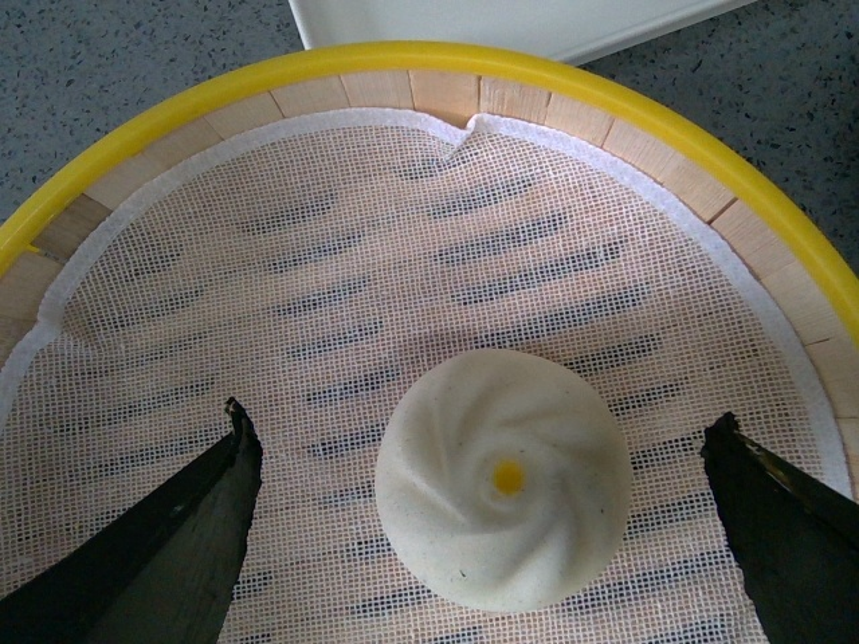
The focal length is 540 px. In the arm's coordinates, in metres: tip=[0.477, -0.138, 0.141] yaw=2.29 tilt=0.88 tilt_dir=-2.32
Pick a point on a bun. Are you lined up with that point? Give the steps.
Bun: pixel (499, 501)
Where the gripper would land if lowered straight down: (475, 445)
Gap right in the image ≈ 0.004 m
Gap up in the image ≈ -0.010 m
Image right, in the arm's axes = (cos(yaw), sin(yaw)) = (cos(2.29), sin(2.29)) = (-0.659, 0.752)
Image up, in the arm's axes = (-sin(yaw), cos(yaw)) = (-0.752, -0.659)
Move = gap right × image right + gap up × image up = 0.004 × (-0.659, 0.752) + (-0.010) × (-0.752, -0.659) = (0.005, 0.010) m
Target = tip + move = (0.477, -0.138) + (0.005, 0.010) = (0.482, -0.128) m
Distance to move = √(0.005² + 0.010²) = 0.011 m
Lined up (within 0.02 m)? 0.011 < 0.02, so yes
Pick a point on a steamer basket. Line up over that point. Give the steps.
Steamer basket: pixel (404, 61)
Where the gripper would land if lowered straight down: (475, 445)
Gap right in the image ≈ -0.016 m
Gap up in the image ≈ 0.087 m
Image right, in the arm's axes = (cos(yaw), sin(yaw)) = (cos(2.29), sin(2.29)) = (-0.659, 0.752)
Image up, in the arm's axes = (-sin(yaw), cos(yaw)) = (-0.752, -0.659)
Move = gap right × image right + gap up × image up = -0.016 × (-0.659, 0.752) + 0.087 × (-0.752, -0.659) = (-0.055, -0.069) m
Target = tip + move = (0.477, -0.138) + (-0.055, -0.069) = (0.422, -0.207) m
Distance to move = √((-0.055)² + (-0.069)²) = 0.088 m
Lined up before the move (within 0.02 m)? 0.088 ≥ 0.02, so no
